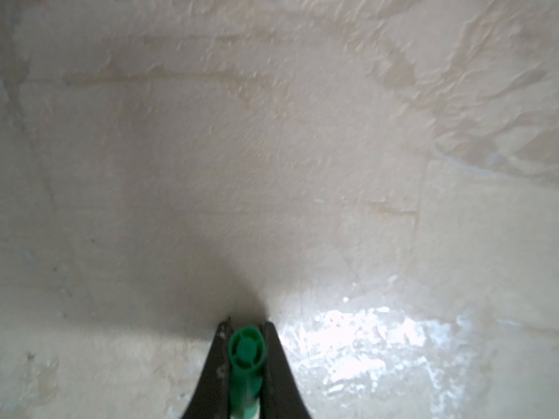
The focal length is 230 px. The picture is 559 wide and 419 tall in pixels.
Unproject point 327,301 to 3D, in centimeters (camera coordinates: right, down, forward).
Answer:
(1.8, 3.4, 9.7)

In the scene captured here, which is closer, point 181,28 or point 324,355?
point 181,28

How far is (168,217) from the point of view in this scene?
0.083 meters

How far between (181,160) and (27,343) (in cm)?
9.6

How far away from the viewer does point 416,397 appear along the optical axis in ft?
0.369

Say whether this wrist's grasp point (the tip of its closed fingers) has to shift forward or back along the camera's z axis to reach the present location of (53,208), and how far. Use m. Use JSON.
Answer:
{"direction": "back", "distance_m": 0.019}

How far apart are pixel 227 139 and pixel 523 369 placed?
15.4 centimetres

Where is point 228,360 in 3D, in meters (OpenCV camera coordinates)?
(-0.016, 0.044, 0.073)

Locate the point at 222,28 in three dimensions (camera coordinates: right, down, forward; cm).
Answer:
(-1.9, -5.6, 7.5)

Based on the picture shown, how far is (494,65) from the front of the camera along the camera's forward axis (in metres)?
0.090

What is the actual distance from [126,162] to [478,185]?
0.426 ft

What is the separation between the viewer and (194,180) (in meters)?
0.082

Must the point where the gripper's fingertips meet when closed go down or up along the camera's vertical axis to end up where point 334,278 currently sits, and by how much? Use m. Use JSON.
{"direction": "up", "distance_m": 0.023}

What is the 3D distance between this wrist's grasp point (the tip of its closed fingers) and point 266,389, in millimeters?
29

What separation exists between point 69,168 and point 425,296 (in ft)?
0.473

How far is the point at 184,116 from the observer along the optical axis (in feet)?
0.255

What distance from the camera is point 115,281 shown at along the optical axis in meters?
0.084

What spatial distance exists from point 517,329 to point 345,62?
123mm

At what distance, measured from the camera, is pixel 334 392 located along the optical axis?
10.6 centimetres

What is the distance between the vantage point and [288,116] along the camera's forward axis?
8.3 centimetres

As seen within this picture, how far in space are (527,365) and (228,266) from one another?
5.25 inches

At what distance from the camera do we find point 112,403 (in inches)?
3.72

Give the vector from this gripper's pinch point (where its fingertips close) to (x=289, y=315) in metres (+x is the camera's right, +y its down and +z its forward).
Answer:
(0.016, -0.009, 0.000)

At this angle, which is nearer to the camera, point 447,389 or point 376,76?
point 376,76

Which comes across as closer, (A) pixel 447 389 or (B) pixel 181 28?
(B) pixel 181 28
